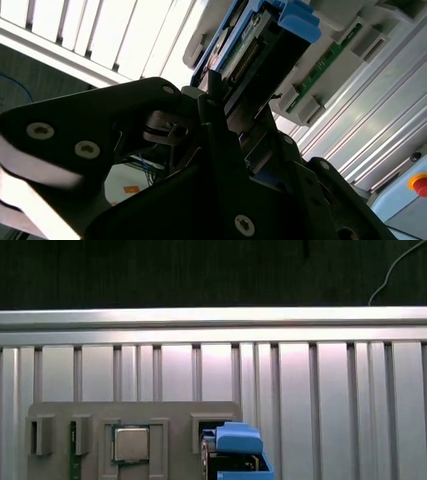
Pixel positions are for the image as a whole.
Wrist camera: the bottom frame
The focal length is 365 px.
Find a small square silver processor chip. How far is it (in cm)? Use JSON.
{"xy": [131, 443], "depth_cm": 34.1}
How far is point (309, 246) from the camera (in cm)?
121.1
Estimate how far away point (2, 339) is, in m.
0.357
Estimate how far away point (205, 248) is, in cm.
118.7
